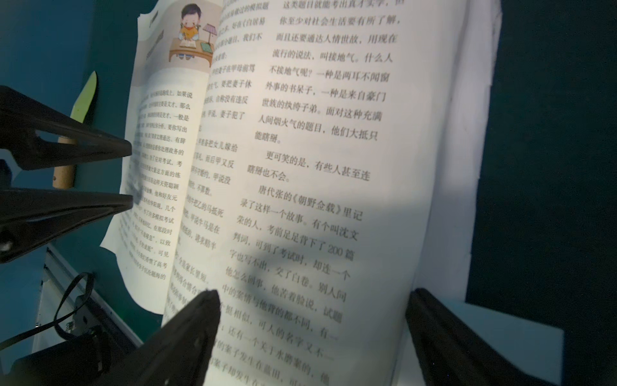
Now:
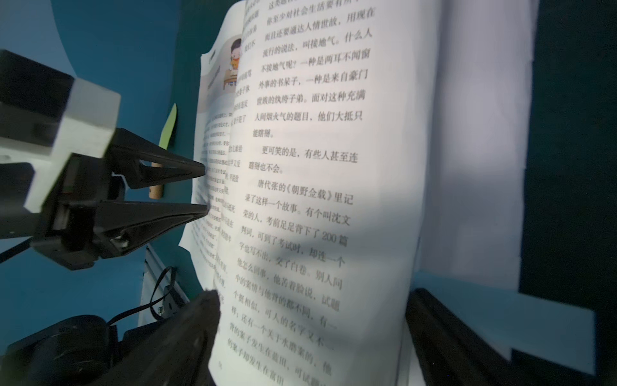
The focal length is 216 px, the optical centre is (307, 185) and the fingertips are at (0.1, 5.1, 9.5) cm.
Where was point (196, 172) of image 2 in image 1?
[120, 151]
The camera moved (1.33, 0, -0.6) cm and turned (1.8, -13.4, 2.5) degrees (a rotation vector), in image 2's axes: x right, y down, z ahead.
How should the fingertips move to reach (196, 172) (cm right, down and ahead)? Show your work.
Same point in image 1: (120, 151)
Lens distortion: small
With the camera's turn undone = (120, 151) rotated by (-1.8, 13.4, -2.5) degrees = (194, 168)
Shift in y = 168 - 172 = -4 px, too small to triangulate
Depth ≈ 22.7 cm
Right of the camera = (x - centre x) · depth / focal length = (196 - 307) · 22.7 / 216 = -11.7 cm
Down from the camera = (y - centre y) · depth / focal length = (172 - 185) · 22.7 / 216 = -1.4 cm
From the fingertips = (right, down, depth) - fingertips = (-11.7, -1.4, 22.7) - (0.1, 5.1, 9.5) = (-11.8, -6.5, 13.2) cm
Is that point where the fingertips would close? no
